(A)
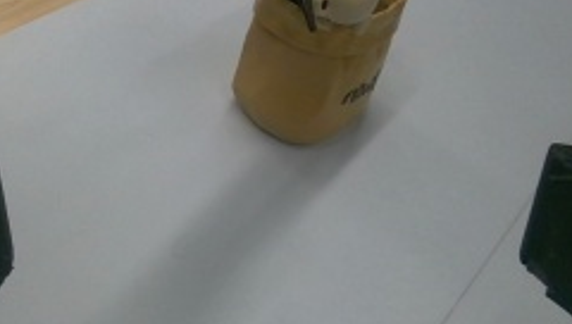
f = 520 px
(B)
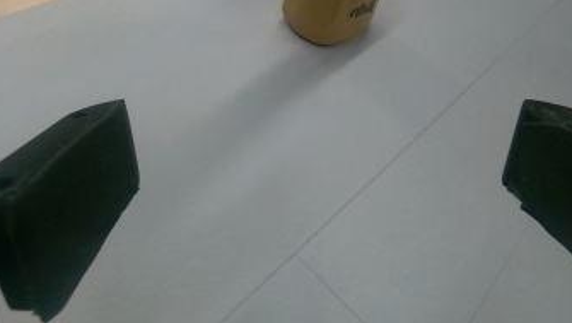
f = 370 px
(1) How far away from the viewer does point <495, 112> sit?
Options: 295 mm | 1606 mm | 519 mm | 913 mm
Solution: 295 mm
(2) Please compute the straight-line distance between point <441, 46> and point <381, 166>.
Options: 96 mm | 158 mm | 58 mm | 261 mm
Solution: 158 mm
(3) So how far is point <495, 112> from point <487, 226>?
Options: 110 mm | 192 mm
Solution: 110 mm
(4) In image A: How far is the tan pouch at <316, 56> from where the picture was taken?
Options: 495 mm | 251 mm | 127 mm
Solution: 251 mm
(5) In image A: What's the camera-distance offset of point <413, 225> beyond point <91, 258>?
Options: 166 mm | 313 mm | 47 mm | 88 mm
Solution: 47 mm
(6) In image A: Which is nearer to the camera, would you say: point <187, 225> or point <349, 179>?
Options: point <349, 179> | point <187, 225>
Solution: point <187, 225>
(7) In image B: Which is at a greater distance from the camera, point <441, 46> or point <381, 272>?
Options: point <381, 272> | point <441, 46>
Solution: point <441, 46>
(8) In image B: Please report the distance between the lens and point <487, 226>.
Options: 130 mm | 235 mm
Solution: 235 mm
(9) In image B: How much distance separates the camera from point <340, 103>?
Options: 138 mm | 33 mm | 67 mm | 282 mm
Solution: 282 mm
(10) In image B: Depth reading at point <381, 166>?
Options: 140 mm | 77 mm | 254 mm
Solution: 254 mm
